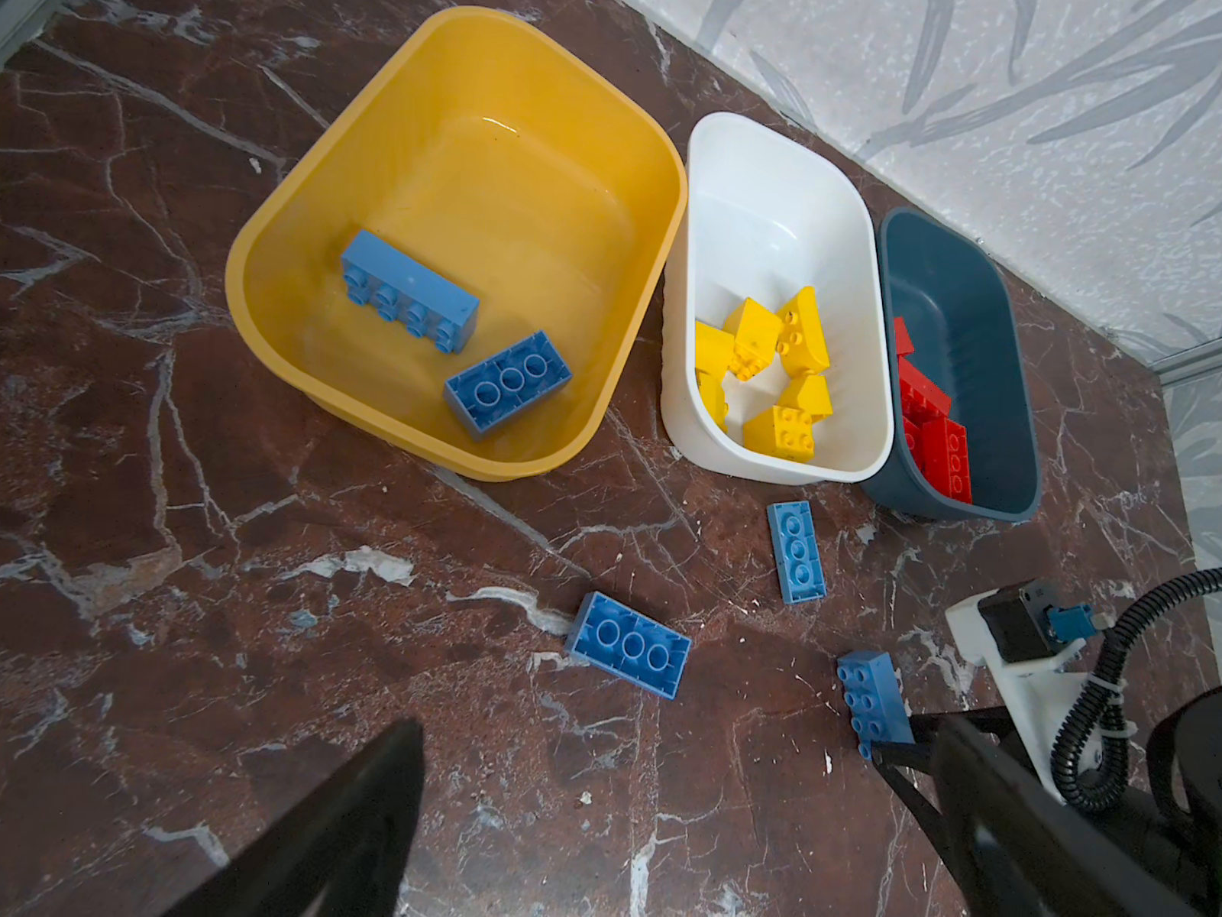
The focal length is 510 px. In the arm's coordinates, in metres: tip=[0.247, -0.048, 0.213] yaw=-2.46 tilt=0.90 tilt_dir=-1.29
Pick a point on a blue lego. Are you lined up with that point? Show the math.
Blue lego: at (413, 297)
Going straight down, the gripper lands at: (496, 690)
Error right in the image ≈ -0.066 m
Error up in the image ≈ 0.179 m
Image right, in the arm's axes = (cos(yaw), sin(yaw)) = (cos(-2.46), sin(-2.46)) = (-0.777, -0.630)
Image up, in the arm's axes = (-sin(yaw), cos(yaw)) = (0.630, -0.777)
Move = error right × image right + error up × image up = -0.066 × (-0.777, -0.630) + 0.179 × (0.630, -0.777) = (0.164, -0.098) m
Goal = tip + move = (0.247, -0.048) + (0.164, -0.098) = (0.411, -0.146) m
Length of the move = √(0.164² + (-0.098)²) = 0.191 m
Lined up (within 0.02 m)? 0.191 ≥ 0.02, so no
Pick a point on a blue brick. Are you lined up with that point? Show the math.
Blue brick: at (616, 638)
Going straight down, the gripper lands at: (496, 690)
Error right in the image ≈ 0.057 m
Error up in the image ≈ 0.024 m
Image right, in the arm's axes = (cos(yaw), sin(yaw)) = (cos(-2.46), sin(-2.46)) = (-0.777, -0.630)
Image up, in the arm's axes = (-sin(yaw), cos(yaw)) = (0.630, -0.777)
Move = error right × image right + error up × image up = 0.057 × (-0.777, -0.630) + 0.024 × (0.630, -0.777) = (-0.029, -0.055) m
Goal = tip + move = (0.247, -0.048) + (-0.029, -0.055) = (0.218, -0.103) m
Length of the move = √((-0.029)² + (-0.055)²) = 0.062 m
Lined up (within 0.02 m)? 0.062 ≥ 0.02, so no
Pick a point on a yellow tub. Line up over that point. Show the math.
Yellow tub: at (489, 157)
Going straight down, the gripper lands at: (496, 690)
Error right in the image ≈ -0.040 m
Error up in the image ≈ 0.305 m
Image right, in the arm's axes = (cos(yaw), sin(yaw)) = (cos(-2.46), sin(-2.46)) = (-0.777, -0.630)
Image up, in the arm's axes = (-sin(yaw), cos(yaw)) = (0.630, -0.777)
Move = error right × image right + error up × image up = -0.040 × (-0.777, -0.630) + 0.305 × (0.630, -0.777) = (0.223, -0.212) m
Goal = tip + move = (0.247, -0.048) + (0.223, -0.212) = (0.470, -0.260) m
Length of the move = √(0.223² + (-0.212)²) = 0.308 m
Lined up before the move (within 0.02 m)? 0.308 ≥ 0.02, so no
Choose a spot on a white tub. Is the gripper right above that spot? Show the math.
White tub: at (780, 227)
Going straight down, the gripper lands at: (496, 690)
Error right in the image ≈ 0.195 m
Error up in the image ≈ 0.339 m
Image right, in the arm's axes = (cos(yaw), sin(yaw)) = (cos(-2.46), sin(-2.46)) = (-0.777, -0.630)
Image up, in the arm's axes = (-sin(yaw), cos(yaw)) = (0.630, -0.777)
Move = error right × image right + error up × image up = 0.195 × (-0.777, -0.630) + 0.339 × (0.630, -0.777) = (0.062, -0.386) m
Goal = tip + move = (0.247, -0.048) + (0.062, -0.386) = (0.309, -0.434) m
Length of the move = √(0.062² + (-0.386)²) = 0.391 m
Lined up (within 0.02 m)? 0.391 ≥ 0.02, so no
